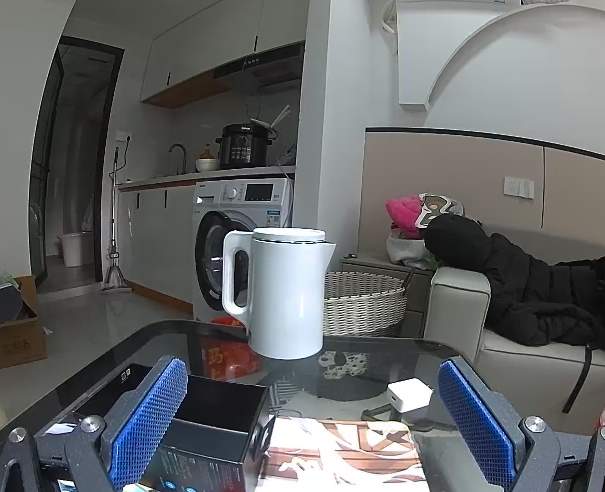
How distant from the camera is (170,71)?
2.040 metres

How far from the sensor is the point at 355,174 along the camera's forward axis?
5.245 ft

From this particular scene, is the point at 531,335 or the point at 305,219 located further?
the point at 305,219

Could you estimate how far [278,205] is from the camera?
1329mm

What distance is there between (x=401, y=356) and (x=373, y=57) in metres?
1.809

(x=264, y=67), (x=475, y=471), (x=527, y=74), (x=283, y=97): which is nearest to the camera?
(x=475, y=471)

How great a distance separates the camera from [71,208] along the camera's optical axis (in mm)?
3280

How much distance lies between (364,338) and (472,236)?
26.10 inches

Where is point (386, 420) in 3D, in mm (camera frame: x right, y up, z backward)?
(107, -223, -337)

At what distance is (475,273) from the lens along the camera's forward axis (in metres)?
0.945

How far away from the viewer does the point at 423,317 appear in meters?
1.227

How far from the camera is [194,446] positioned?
0.863ft

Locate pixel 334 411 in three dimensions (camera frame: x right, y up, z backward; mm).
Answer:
(41, -217, -360)

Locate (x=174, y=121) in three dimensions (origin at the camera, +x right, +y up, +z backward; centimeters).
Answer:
(-121.2, 120.5, -256.3)

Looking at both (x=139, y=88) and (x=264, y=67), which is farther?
(x=139, y=88)

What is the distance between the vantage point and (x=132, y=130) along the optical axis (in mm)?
2264

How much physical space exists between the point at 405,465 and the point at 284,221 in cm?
116.0

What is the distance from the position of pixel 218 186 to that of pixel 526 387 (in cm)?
156.6

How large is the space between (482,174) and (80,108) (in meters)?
4.373

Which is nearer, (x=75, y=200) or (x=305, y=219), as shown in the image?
(x=305, y=219)

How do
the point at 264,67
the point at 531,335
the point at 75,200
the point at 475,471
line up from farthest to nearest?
the point at 75,200 → the point at 264,67 → the point at 531,335 → the point at 475,471

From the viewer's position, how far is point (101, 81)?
2734mm

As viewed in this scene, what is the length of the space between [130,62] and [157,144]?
2.900 ft
